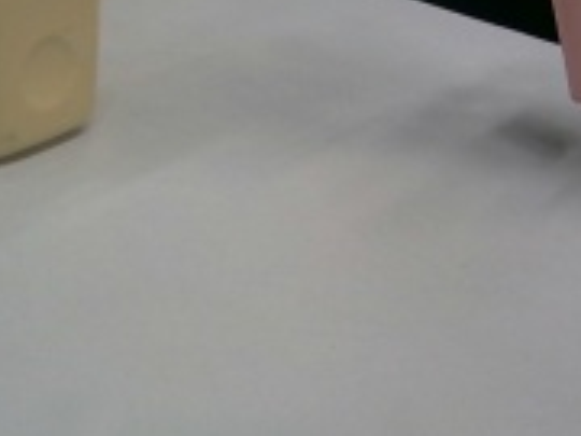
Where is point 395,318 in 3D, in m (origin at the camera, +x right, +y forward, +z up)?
(0.039, 0.275, -0.038)

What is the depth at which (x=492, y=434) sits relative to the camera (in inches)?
9.32

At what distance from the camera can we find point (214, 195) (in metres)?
0.32

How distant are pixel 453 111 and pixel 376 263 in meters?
0.19

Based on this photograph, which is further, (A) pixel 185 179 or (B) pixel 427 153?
(B) pixel 427 153

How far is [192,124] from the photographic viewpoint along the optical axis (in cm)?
37.8

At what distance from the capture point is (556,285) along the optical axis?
316mm

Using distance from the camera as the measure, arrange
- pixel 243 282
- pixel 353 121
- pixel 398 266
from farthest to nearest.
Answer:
pixel 353 121 → pixel 398 266 → pixel 243 282

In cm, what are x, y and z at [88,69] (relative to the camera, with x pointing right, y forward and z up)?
(-9.7, 32.6, 7.1)

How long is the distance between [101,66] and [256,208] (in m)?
0.17

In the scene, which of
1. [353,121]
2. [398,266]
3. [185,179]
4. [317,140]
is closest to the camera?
[398,266]

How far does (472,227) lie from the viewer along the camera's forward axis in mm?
342

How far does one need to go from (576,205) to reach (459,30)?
26.3 centimetres

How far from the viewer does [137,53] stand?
0.45 metres

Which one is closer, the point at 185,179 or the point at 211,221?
the point at 211,221

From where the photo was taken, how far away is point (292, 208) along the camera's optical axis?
1.070ft

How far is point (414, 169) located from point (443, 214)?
0.04 metres

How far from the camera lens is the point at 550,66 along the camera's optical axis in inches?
21.87

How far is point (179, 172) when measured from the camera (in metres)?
0.34

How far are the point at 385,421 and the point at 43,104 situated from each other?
0.657 feet

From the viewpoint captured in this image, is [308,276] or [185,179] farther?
[185,179]

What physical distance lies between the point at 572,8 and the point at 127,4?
316 millimetres

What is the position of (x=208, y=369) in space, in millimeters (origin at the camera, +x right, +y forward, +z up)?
(-28, 233, -51)
